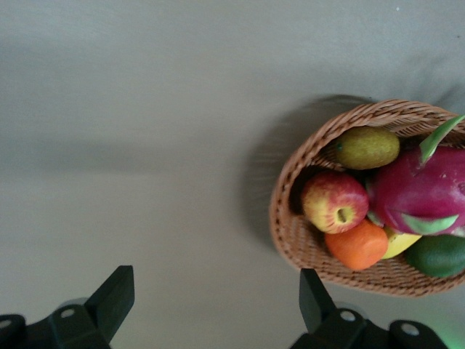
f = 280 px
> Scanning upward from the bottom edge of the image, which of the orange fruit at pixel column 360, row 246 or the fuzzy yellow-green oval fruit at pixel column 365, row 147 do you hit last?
The fuzzy yellow-green oval fruit
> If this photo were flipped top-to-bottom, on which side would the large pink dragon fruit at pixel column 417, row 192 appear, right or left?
Right
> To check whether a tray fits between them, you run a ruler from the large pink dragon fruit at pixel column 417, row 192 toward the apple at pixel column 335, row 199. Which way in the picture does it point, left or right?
Left
